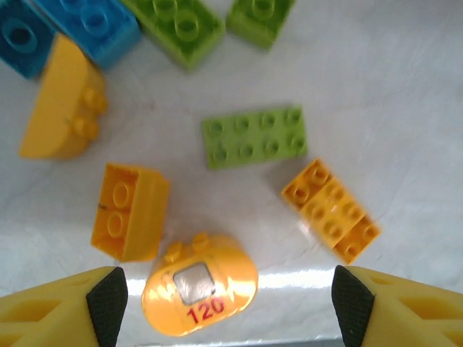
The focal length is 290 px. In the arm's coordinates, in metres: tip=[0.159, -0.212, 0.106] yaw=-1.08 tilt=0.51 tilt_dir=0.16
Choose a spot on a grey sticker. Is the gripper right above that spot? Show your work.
Grey sticker: at (200, 282)
Going straight down, the gripper lands at: (208, 242)
Offset right in the image ≈ -0.005 m
Offset up in the image ≈ -0.020 m
Image right, in the arm's axes = (cos(yaw), sin(yaw)) = (cos(-1.08), sin(-1.08)) = (0.471, -0.882)
Image up, in the arm's axes = (-sin(yaw), cos(yaw)) = (0.882, 0.471)
Move = offset right * image right + offset up * image up = -0.005 * (0.471, -0.882) + (-0.020) * (0.882, 0.471) = (-0.020, -0.005) m
Target = tip + move = (0.159, -0.212) + (-0.020, -0.005) = (0.139, -0.217) m
Length of the move = sqrt((-0.020)^2 + (-0.005)^2) = 0.021 m
Lined up (within 0.02 m)? 0.021 >= 0.02, so no
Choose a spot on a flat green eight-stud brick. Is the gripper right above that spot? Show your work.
Flat green eight-stud brick: at (255, 136)
Going straight down, the gripper lands at: (208, 242)
Offset right in the image ≈ 0.030 m
Offset up in the image ≈ 0.060 m
Image right, in the arm's axes = (cos(yaw), sin(yaw)) = (cos(-1.08), sin(-1.08)) = (0.471, -0.882)
Image up, in the arm's axes = (-sin(yaw), cos(yaw)) = (0.882, 0.471)
Move = offset right * image right + offset up * image up = 0.030 * (0.471, -0.882) + 0.060 * (0.882, 0.471) = (0.067, 0.002) m
Target = tip + move = (0.159, -0.212) + (0.067, 0.002) = (0.226, -0.210) m
Length of the move = sqrt(0.067^2 + 0.002^2) = 0.067 m
Lined up (within 0.02 m)? 0.067 >= 0.02, so no
